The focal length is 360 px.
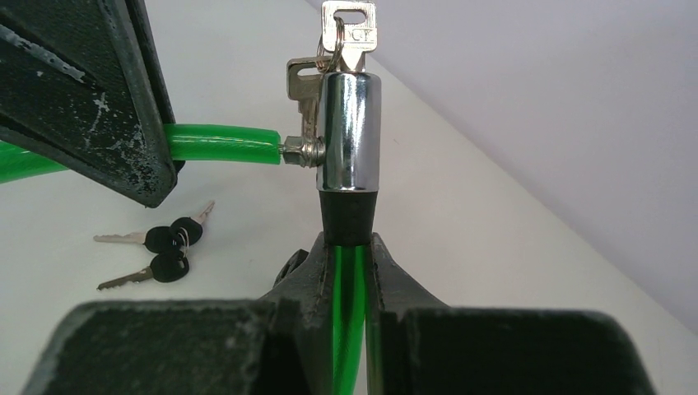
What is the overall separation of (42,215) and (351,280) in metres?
0.240

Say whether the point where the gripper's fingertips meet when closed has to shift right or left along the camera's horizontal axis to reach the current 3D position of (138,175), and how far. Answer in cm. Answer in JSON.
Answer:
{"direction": "left", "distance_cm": 6.3}

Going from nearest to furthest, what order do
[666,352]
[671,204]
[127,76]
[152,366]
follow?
1. [152,366]
2. [127,76]
3. [666,352]
4. [671,204]

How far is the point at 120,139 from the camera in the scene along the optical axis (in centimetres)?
9.9

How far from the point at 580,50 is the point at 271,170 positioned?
469mm

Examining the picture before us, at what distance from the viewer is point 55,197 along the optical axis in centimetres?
24.7

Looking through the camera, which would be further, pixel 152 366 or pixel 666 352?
pixel 666 352

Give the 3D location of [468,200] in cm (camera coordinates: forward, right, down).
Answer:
(49.0, 16.1, 0.3)

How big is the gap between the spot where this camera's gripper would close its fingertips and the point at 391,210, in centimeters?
25.5

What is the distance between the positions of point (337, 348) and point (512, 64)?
578 mm

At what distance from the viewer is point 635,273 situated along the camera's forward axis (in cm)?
55.8

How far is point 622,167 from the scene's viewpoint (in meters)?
0.520

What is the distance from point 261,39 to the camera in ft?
1.763

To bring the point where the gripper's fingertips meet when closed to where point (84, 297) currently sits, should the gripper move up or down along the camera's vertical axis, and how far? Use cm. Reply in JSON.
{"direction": "down", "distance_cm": 4.3}

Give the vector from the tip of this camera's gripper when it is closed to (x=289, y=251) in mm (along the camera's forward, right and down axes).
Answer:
(153, -53, 28)

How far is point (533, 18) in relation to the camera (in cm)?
51.9

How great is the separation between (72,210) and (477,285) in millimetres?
370

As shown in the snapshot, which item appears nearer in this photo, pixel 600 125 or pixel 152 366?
pixel 152 366

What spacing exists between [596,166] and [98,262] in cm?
63.0

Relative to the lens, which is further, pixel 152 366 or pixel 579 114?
pixel 579 114

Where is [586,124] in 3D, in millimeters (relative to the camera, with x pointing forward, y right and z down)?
(528, 352, -110)

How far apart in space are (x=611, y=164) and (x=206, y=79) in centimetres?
57.9

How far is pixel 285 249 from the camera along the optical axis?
0.302 metres

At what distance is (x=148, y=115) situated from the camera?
0.098m

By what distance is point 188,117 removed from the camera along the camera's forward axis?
0.357 meters

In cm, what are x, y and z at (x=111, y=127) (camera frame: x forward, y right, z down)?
(9.7, -6.6, -1.9)

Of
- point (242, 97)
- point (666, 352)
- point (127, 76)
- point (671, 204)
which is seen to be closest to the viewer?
point (127, 76)
